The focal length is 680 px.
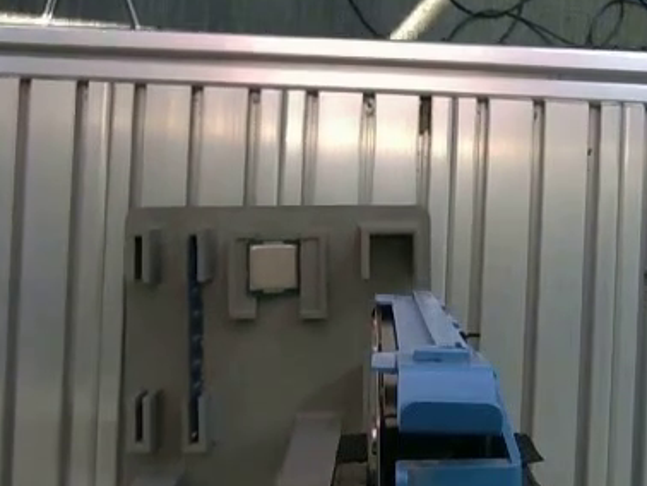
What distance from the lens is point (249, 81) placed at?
1.563 ft

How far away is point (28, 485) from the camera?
0.496m

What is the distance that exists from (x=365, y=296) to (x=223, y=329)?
9.9 centimetres

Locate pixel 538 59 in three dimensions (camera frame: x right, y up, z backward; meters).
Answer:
(0.151, 0.129, -0.460)

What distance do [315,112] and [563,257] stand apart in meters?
0.203

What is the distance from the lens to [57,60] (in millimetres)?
484

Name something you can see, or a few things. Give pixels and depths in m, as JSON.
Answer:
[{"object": "grey fixture plate", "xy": [273, 370], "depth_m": 0.472}, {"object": "disk", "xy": [433, 411], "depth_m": 0.121}]

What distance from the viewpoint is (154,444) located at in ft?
1.523

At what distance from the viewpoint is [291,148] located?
47.6cm

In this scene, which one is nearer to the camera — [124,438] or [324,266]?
[324,266]

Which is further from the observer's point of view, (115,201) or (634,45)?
(634,45)

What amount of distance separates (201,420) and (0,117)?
0.826 ft

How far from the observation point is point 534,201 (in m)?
0.469

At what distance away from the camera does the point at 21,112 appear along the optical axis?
1.610 ft

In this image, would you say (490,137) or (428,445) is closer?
(428,445)

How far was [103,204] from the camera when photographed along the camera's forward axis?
1.595 ft

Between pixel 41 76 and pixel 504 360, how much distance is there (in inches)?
14.96

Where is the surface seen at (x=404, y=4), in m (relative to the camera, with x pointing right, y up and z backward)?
(0.158, 0.465, -1.290)
